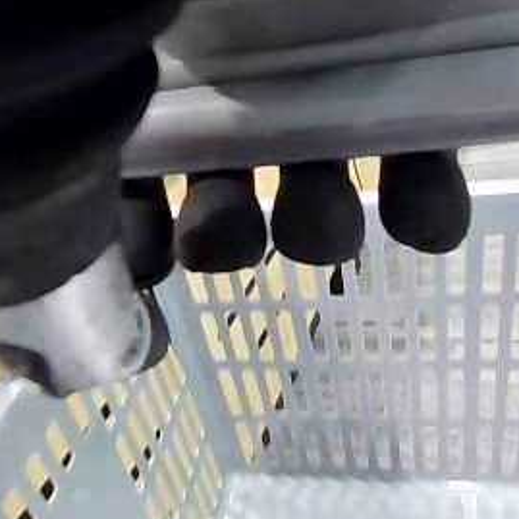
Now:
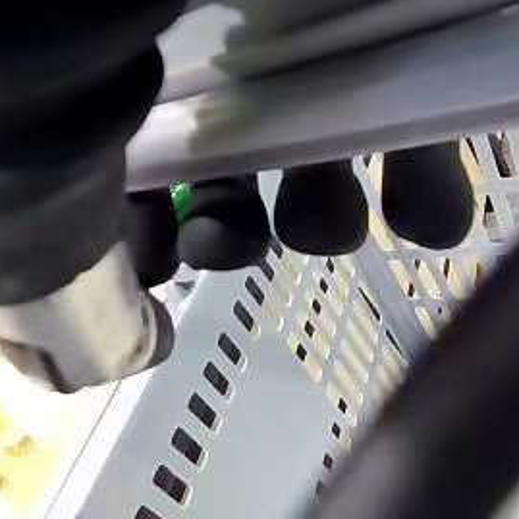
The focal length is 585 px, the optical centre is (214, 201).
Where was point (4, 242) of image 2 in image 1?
on the gripper
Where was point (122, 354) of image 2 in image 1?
on the gripper
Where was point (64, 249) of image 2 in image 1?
on the gripper
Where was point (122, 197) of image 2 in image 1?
on the gripper
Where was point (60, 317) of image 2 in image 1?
on the gripper
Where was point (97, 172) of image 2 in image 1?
on the gripper
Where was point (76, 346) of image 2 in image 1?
on the gripper
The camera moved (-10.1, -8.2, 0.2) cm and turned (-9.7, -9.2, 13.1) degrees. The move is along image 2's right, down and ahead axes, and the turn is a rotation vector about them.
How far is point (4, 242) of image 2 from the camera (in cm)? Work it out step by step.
Same point in image 1: it moves with the camera, so can't triangulate
Estimated depth ≈ 6.2 cm
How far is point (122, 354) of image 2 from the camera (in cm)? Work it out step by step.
Same point in image 1: it moves with the camera, so can't triangulate
Estimated depth ≈ 9.2 cm
